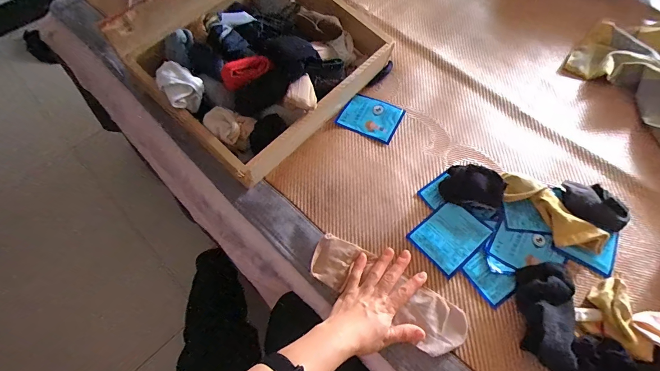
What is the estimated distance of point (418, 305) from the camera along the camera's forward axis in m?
0.488

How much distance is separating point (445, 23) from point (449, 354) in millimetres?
668

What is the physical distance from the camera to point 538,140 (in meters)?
0.617

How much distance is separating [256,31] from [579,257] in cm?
62.9

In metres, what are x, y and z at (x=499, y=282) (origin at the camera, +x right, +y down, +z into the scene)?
(0.245, 0.140, 0.493)

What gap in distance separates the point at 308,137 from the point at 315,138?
12mm

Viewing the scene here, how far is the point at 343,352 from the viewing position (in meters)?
0.414

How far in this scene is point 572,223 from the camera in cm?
50.4

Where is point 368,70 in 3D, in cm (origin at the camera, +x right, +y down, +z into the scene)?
(7.0, -21.0, 62.4)

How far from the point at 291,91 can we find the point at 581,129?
546 millimetres

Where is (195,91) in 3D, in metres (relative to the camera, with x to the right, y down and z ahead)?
(-0.211, -0.149, 0.536)

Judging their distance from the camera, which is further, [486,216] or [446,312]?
[486,216]

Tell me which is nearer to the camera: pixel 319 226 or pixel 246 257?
pixel 319 226

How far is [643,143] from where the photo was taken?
0.614 meters

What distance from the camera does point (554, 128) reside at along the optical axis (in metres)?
0.644

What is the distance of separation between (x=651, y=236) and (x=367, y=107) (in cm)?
50.5

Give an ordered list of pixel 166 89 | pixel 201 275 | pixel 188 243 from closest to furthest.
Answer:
1. pixel 166 89
2. pixel 201 275
3. pixel 188 243

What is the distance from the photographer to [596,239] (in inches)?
19.35

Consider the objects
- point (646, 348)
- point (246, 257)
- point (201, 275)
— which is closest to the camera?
point (646, 348)

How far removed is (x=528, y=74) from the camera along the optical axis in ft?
2.296

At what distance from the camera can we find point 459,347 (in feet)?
1.518

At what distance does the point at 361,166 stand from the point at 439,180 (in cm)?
13.4

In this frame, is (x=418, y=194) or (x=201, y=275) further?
(x=201, y=275)
